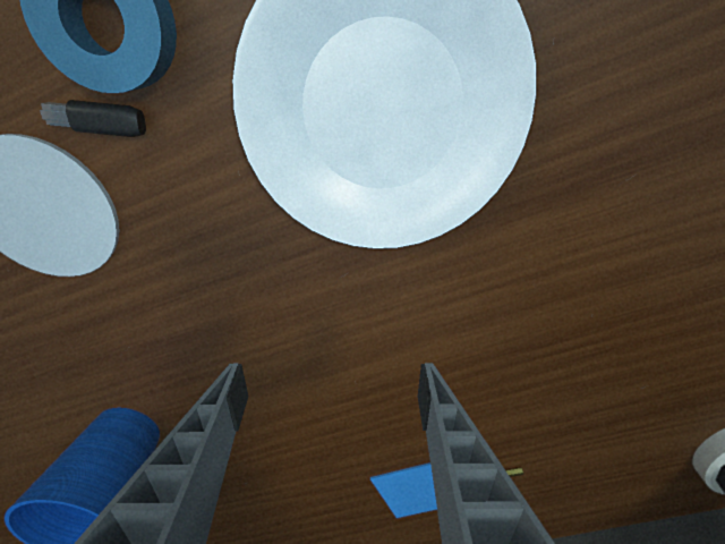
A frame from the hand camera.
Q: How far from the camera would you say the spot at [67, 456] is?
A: 32 centimetres
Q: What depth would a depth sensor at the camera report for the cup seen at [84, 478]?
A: 30 centimetres
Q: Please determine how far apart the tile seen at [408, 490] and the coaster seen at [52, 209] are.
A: 41 centimetres
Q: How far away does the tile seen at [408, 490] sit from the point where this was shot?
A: 42 centimetres
